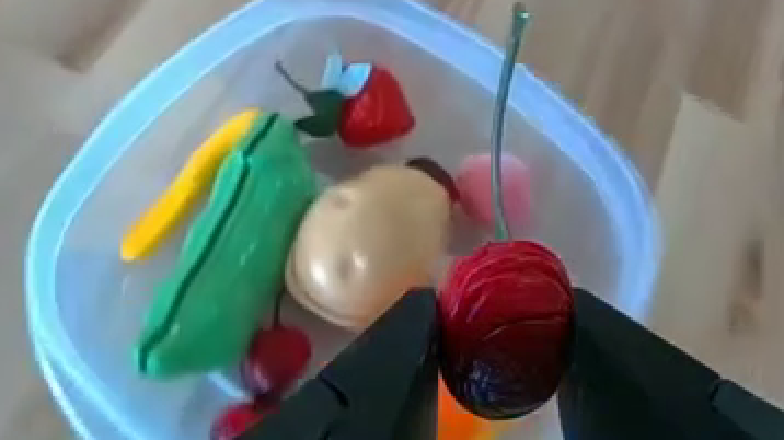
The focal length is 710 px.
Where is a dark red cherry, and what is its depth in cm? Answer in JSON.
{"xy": [502, 327], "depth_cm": 9.8}
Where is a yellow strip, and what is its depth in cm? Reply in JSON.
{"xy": [185, 182], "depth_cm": 23.7}
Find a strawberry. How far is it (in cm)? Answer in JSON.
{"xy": [366, 106], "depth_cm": 26.3}
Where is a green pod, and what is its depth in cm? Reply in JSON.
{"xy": [228, 246], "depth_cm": 21.7}
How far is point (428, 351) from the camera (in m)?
0.08
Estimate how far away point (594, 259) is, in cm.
29.1
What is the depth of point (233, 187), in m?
0.22
